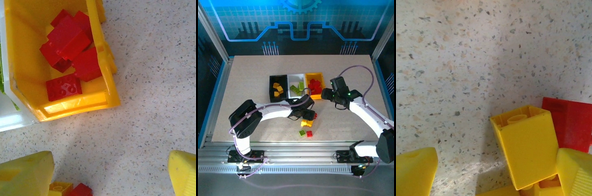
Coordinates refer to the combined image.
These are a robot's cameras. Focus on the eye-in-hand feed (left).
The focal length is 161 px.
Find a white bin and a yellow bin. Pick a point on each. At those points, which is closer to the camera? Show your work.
White bin: at (1, 123), depth ≈ 23.6 cm
Yellow bin: at (21, 41), depth ≈ 21.4 cm
Compare the depths: 21.4 < 23.6
Closer to the camera: yellow bin
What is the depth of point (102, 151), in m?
0.232
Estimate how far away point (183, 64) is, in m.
0.219
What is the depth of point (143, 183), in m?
0.212
